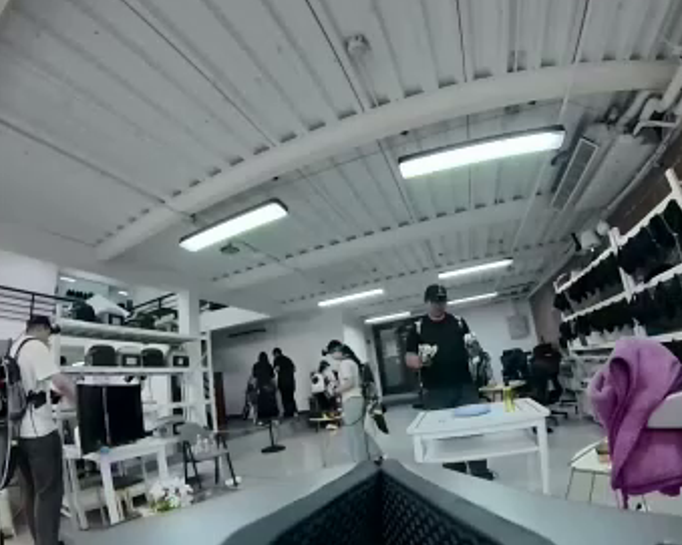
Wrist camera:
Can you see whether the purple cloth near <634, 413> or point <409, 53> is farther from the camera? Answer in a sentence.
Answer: Measured from the camera, the farther of the purple cloth near <634, 413> and point <409, 53> is point <409, 53>.
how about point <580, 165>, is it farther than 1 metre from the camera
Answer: yes
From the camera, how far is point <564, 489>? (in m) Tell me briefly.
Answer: Point <564, 489> is at a depth of 1.71 metres.
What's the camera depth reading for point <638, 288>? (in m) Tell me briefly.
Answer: Point <638, 288> is at a depth of 1.81 metres.
